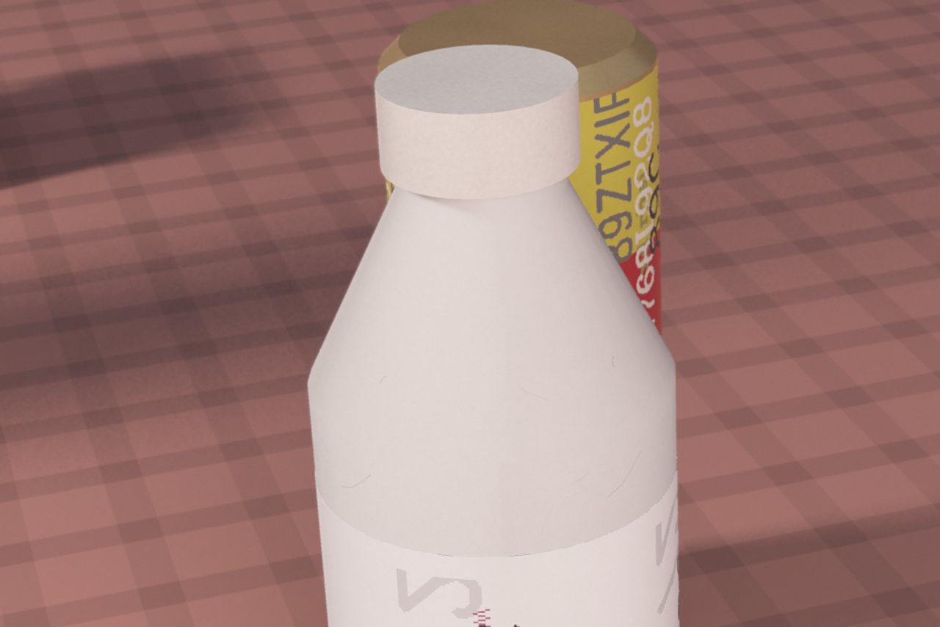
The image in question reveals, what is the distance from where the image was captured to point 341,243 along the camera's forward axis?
2.263 ft

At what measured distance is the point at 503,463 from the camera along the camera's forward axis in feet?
1.10

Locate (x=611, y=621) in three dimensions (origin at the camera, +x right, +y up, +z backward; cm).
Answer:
(2.2, -4.7, -35.4)

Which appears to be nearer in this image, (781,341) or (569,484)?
(569,484)

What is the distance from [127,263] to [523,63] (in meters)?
0.36

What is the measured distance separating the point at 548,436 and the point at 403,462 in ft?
0.07

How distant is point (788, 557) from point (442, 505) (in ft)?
0.64

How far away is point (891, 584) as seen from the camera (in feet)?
1.66

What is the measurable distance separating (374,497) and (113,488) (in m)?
0.23

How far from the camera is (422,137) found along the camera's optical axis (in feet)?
1.09

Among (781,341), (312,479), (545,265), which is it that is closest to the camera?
(545,265)

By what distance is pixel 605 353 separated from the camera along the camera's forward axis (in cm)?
34.3

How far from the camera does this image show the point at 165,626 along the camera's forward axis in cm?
50.6

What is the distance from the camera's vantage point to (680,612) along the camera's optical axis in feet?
1.64

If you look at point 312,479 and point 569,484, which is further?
point 312,479

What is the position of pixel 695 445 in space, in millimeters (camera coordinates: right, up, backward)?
(55, -32, -567)

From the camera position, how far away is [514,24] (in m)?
0.45
